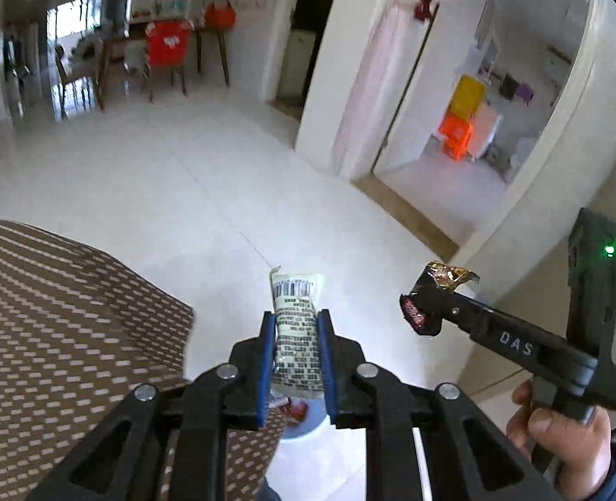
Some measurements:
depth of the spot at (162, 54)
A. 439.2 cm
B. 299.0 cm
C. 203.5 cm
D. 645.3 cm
C
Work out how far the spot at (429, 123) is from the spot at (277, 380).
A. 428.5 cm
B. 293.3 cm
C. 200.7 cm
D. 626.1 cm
B
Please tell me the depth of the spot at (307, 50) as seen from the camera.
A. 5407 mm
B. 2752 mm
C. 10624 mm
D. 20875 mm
B
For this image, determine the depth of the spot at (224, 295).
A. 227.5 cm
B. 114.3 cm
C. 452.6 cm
B
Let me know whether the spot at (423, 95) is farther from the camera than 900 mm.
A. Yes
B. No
A
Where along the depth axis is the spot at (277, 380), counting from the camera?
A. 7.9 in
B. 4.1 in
B
